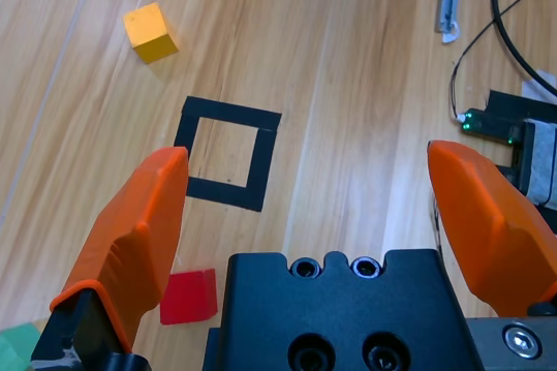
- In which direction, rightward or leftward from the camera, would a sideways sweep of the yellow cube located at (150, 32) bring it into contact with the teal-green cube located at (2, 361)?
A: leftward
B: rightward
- A: leftward
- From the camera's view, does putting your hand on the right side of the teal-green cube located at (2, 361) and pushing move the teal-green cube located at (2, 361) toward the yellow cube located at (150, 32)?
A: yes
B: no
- B: no
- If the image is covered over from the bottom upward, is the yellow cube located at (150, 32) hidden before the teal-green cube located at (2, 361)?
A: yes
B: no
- B: no
